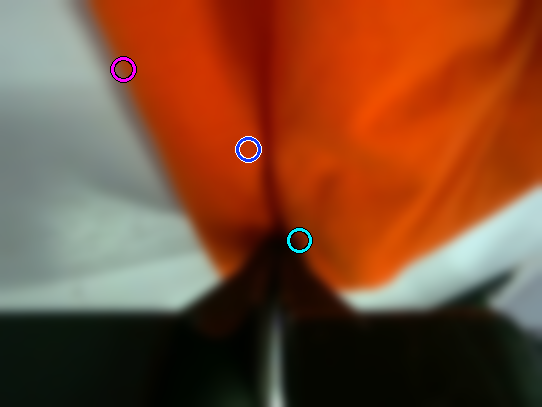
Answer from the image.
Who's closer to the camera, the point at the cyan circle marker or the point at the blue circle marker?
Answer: the point at the blue circle marker
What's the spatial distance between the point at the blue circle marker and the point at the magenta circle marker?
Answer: about 3.7 centimetres
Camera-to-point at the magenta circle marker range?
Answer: about 8.0 centimetres
